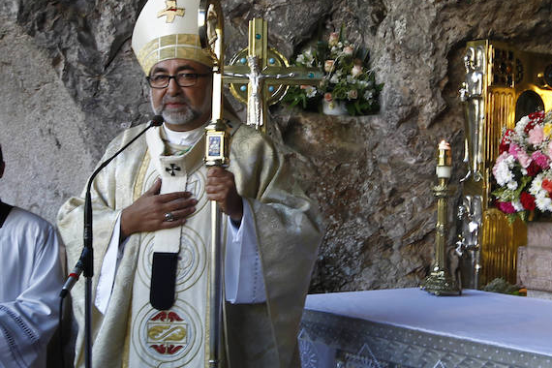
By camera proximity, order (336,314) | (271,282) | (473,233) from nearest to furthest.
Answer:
(271,282) < (336,314) < (473,233)

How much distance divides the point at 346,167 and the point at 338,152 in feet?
0.42

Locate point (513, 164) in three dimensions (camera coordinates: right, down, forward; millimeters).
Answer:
(1265, -105, 4318)

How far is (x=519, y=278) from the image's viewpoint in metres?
4.52

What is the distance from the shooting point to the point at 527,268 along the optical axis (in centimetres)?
437

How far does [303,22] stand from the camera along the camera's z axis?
22.2 ft

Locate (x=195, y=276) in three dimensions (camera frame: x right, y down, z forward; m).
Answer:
(-0.30, 0.35, 3.21)

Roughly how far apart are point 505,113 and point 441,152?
174cm

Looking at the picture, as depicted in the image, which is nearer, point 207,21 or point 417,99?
point 207,21

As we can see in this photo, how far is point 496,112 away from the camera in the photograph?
235 inches

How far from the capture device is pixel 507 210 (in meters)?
4.31

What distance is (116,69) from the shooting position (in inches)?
260

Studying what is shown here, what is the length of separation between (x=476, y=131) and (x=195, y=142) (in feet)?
10.6

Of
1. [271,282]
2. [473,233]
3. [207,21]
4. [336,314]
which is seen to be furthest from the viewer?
[473,233]

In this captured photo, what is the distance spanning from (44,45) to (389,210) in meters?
2.92

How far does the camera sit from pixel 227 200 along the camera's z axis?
8.73 feet

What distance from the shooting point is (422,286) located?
4.74 metres

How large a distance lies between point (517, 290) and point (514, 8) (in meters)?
2.41

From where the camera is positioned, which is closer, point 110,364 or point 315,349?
point 110,364

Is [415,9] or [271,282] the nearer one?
[271,282]

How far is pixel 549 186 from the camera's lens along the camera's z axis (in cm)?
397

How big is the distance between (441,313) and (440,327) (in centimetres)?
44

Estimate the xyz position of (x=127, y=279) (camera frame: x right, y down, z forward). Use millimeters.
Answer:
(-541, 353, 3205)
